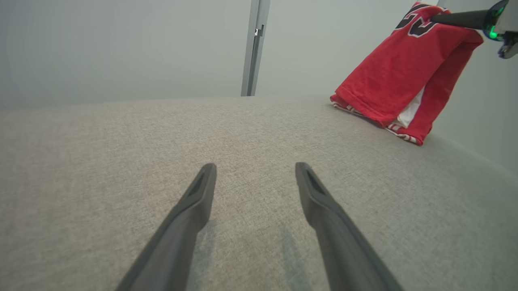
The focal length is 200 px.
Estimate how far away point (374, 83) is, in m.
0.365
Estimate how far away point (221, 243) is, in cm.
11.4
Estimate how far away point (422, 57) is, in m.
0.305
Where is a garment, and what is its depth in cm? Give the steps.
Position in the image: (396, 89)
Endpoints: (375, 48), (450, 92)
Size in the image = √((450 - 375)² + (92 - 48)²) = 87 px
Physical size ≈ 14.0 cm
Depth = focal length × physical size / size in the image = 200 × 14.0 / 87 = 32.2 cm
